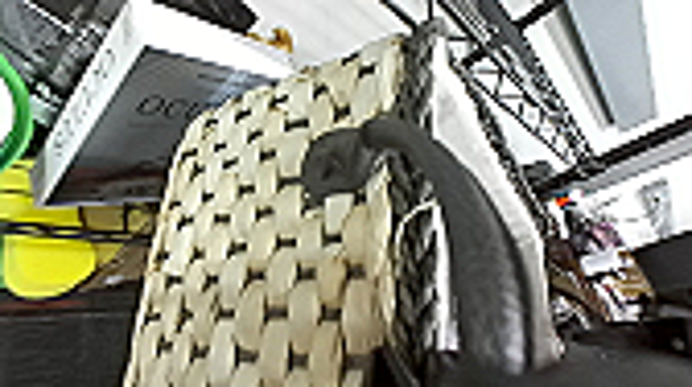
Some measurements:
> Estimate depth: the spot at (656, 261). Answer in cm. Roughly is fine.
168 centimetres.
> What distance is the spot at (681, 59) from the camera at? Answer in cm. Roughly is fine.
101 centimetres.
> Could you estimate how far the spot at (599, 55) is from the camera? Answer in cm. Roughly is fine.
88 centimetres.
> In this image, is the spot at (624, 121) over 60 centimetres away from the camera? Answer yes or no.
Yes.
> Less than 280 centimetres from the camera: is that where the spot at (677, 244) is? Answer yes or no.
Yes.
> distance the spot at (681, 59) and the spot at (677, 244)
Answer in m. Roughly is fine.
1.03 metres.
